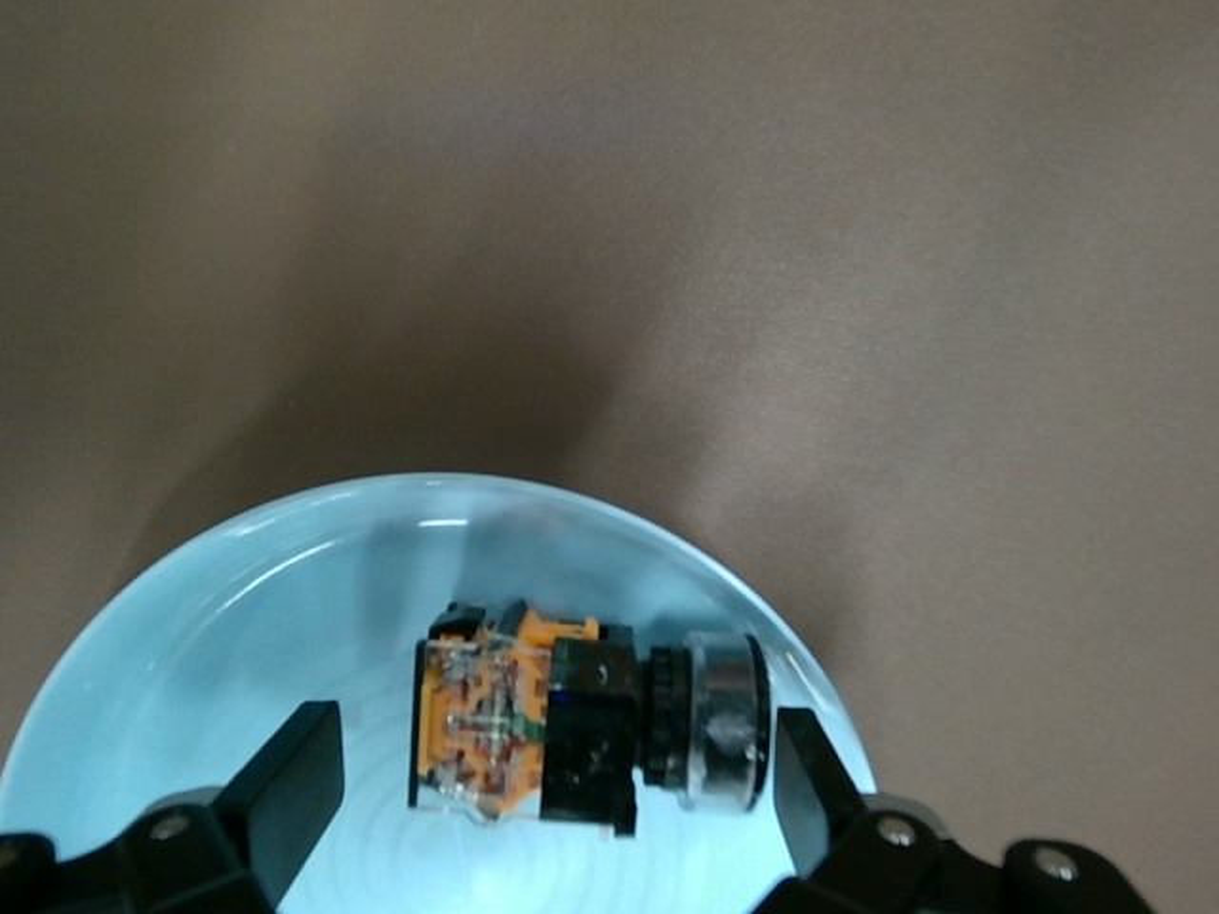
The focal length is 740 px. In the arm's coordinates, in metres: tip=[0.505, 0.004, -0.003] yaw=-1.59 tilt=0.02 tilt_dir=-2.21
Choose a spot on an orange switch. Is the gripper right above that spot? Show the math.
Orange switch: pixel (572, 718)
Where the gripper would land: (565, 728)
Gap right in the image ~ 0.002 m
Gap up in the image ~ 0.016 m
Image right, in the arm's axes = (cos(yaw), sin(yaw)) = (cos(-1.59), sin(-1.59)) = (-0.019, -1.000)
Image up, in the arm's axes = (-sin(yaw), cos(yaw)) = (1.000, -0.019)
Move = gap right * image right + gap up * image up = 0.002 * (-0.019, -1.000) + 0.016 * (1.000, -0.019) = (0.016, -0.002) m
Goal = tip + move = (0.505, 0.004) + (0.016, -0.002) = (0.521, 0.002) m
Distance to move = sqrt(0.016**2 + (-0.002)**2) = 0.016 m
Lined up (within 0.02 m)? 0.016 < 0.02, so yes
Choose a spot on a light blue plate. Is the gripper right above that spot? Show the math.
Light blue plate: pixel (231, 610)
Where the gripper would land: (565, 728)
Gap right in the image ~ -0.071 m
Gap up in the image ~ 0.030 m
Image right, in the arm's axes = (cos(yaw), sin(yaw)) = (cos(-1.59), sin(-1.59)) = (-0.019, -1.000)
Image up, in the arm's axes = (-sin(yaw), cos(yaw)) = (1.000, -0.019)
Move = gap right * image right + gap up * image up = -0.071 * (-0.019, -1.000) + 0.030 * (1.000, -0.019) = (0.031, 0.070) m
Goal = tip + move = (0.505, 0.004) + (0.031, 0.070) = (0.536, 0.074) m
Distance to move = sqrt(0.031**2 + 0.070**2) = 0.077 m
Lined up (within 0.02 m)? 0.077 >= 0.02, so no
